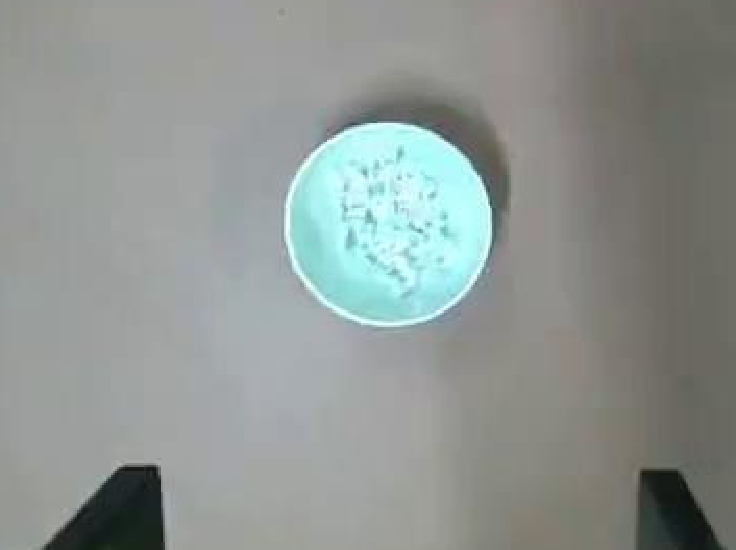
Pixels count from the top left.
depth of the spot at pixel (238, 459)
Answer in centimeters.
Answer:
approx. 63.8 cm
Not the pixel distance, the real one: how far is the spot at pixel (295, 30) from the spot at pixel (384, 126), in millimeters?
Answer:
approx. 103 mm
